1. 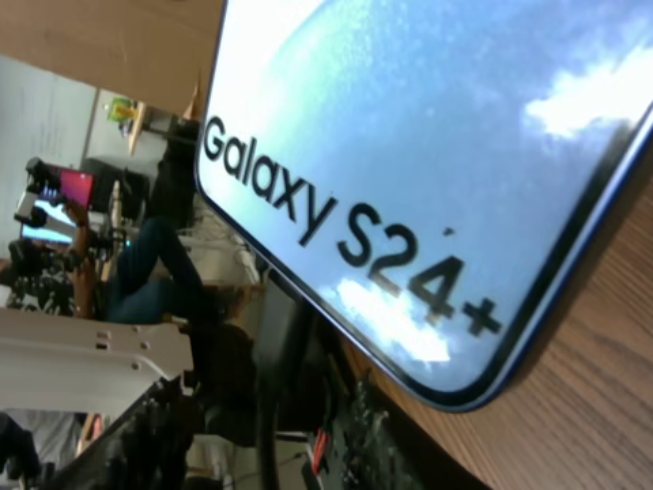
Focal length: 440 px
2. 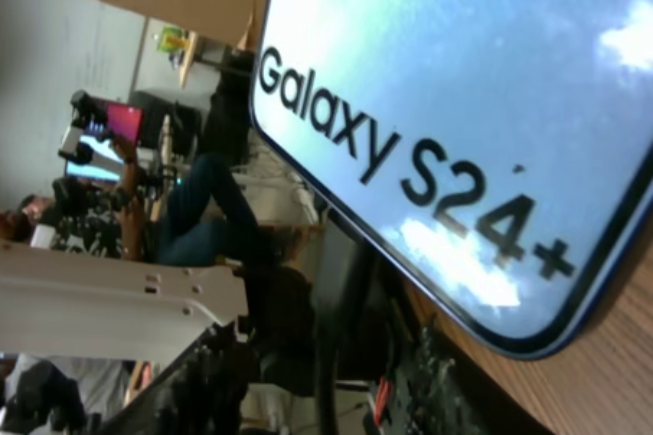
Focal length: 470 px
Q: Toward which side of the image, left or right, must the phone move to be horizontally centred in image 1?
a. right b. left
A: b
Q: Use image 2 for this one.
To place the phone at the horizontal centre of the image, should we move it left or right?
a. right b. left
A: b
